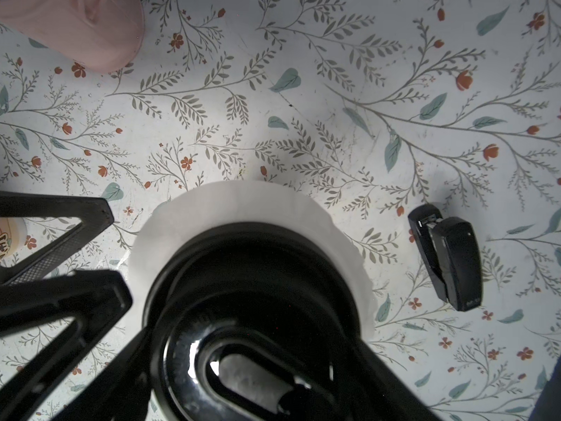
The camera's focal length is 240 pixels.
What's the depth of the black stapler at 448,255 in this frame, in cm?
22.3 centimetres
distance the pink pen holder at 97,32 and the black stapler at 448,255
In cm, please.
35.8 centimetres
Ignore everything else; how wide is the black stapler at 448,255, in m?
0.055 metres
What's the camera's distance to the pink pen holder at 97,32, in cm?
19.0 centimetres
